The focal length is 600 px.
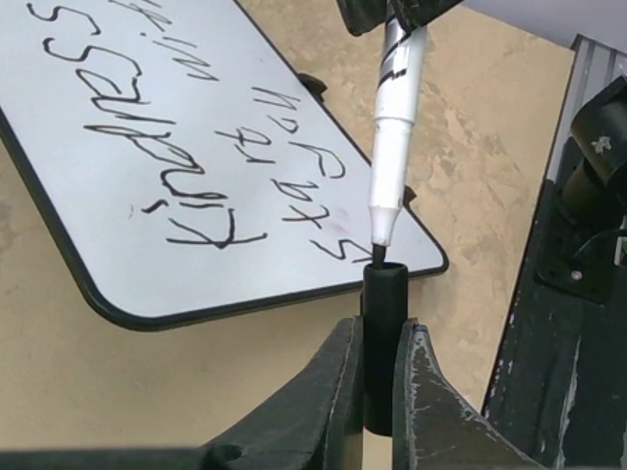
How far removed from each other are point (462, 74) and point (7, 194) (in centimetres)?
46.5

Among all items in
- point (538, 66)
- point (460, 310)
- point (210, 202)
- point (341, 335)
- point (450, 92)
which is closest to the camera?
point (341, 335)

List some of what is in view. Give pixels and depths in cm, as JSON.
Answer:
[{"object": "white marker", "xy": [393, 109], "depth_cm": 13.8}]

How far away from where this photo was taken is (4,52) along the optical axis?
1.223ft

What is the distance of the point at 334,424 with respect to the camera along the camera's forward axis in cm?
8.7

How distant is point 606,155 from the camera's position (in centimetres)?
45.2

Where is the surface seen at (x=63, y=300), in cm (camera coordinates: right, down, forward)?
(-18.1, 4.8, 47.7)

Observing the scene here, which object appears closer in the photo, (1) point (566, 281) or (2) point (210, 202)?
(2) point (210, 202)

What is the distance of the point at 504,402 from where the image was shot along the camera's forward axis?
45.3cm

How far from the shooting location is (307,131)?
0.517m

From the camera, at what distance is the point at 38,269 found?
0.490m

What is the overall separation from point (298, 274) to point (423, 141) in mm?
295

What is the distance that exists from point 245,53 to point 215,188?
221 millimetres

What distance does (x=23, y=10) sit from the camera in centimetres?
41.5

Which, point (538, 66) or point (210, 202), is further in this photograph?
point (538, 66)

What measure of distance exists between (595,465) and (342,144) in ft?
1.102

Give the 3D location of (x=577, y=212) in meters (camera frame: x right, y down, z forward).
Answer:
(0.246, -0.021, 0.529)

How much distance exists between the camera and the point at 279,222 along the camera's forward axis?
396 millimetres
